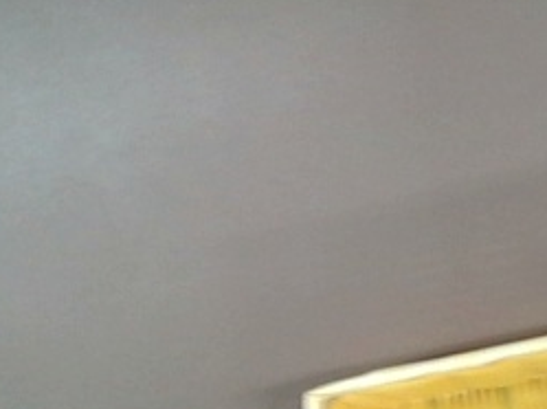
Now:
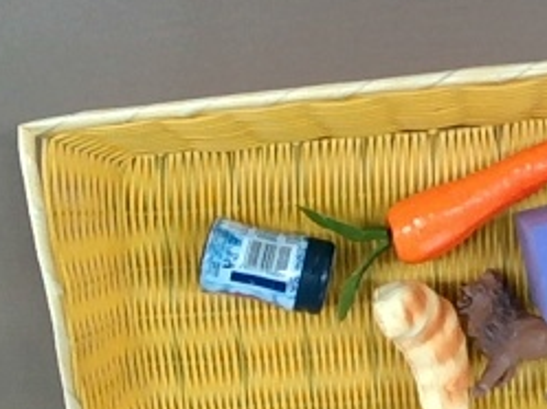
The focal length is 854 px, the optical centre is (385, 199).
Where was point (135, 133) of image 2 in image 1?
[421, 385]
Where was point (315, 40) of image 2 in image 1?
out of view
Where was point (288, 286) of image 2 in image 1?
out of view
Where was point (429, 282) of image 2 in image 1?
out of view
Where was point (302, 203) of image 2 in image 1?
out of view
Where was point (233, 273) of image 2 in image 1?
out of view
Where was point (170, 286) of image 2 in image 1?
out of view
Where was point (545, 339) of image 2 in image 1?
out of view
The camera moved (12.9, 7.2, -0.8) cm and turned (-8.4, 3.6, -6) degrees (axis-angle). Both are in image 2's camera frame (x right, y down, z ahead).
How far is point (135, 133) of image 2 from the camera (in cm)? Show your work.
Match in image 1: (421, 385)
Lens distortion: small
Corrected for the turn = (421, 385) rotated by (8.4, -3.6, 6) degrees = (354, 257)
Shift in x = 354 - 135 = 219 px
Pixels from centre = 354 - 385 = -31 px
Depth = (focal length * move right - pixels from centre * move ahead) / shift = (854 * 12.9 - (-31) * (-0.8)) / 219 = (11016.6 - 24.8) / 219 = 10991.8 / 219 = 50.2 cm
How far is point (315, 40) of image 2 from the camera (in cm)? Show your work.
Match in image 1: out of view, so can't triangulate
Estimated depth ≈ 53.8 cm
